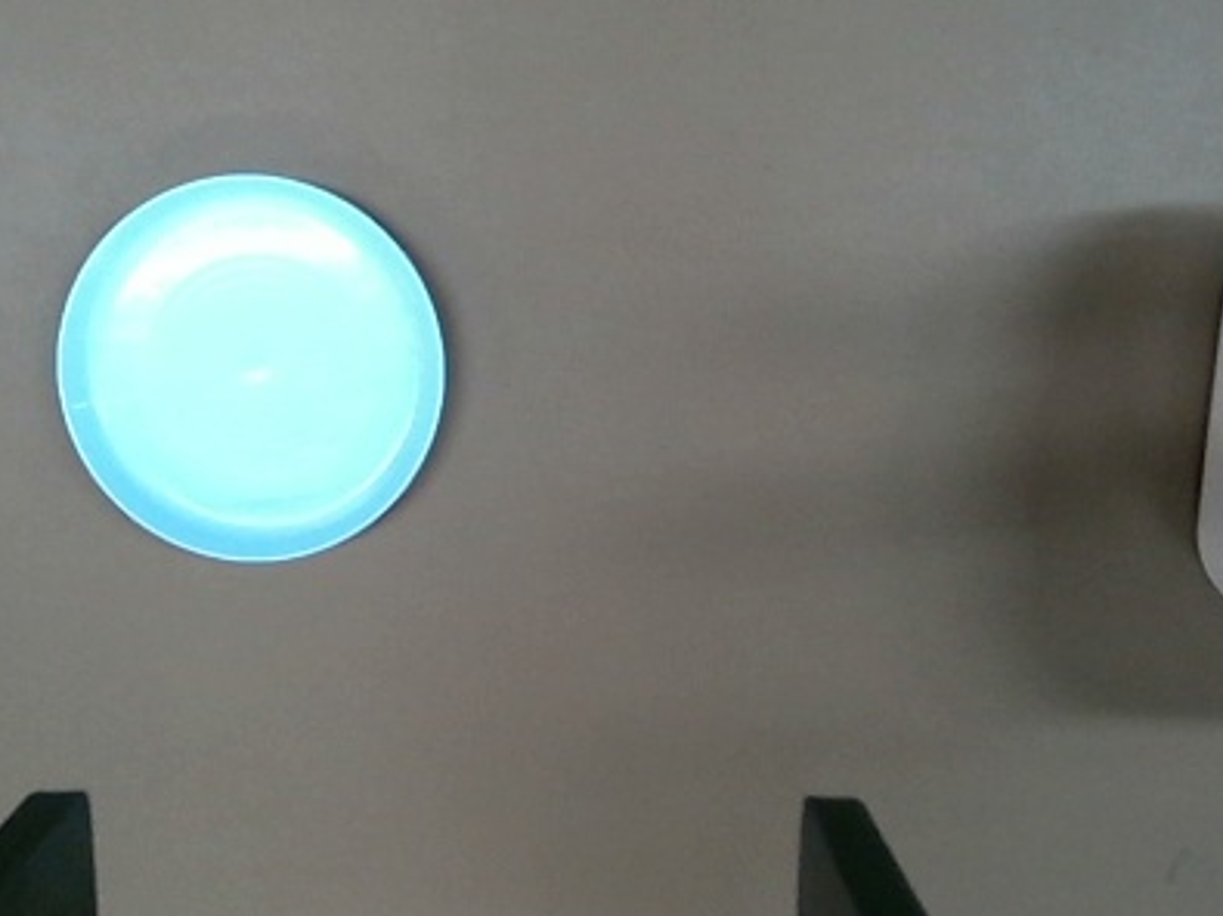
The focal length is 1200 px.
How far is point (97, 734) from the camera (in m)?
0.613
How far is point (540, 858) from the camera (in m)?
0.619
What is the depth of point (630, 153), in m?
0.576
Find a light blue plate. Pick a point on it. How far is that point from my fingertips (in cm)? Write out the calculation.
Where the fingertips would meet: pixel (445, 865), depth ≈ 16.4 cm
Light blue plate: pixel (252, 335), depth ≈ 58.3 cm
Ahead = object depth − fingertip depth = 58.3 − 16.4 = 41.9 cm
Right of the fingertips ≈ -12.0 cm
Down from the fingertips ≈ -10.0 cm
Straight-line distance = √(ahead² + right² + down²) = √(41.9² + (-12.0)² + (-10.0)²) = 44.7 cm
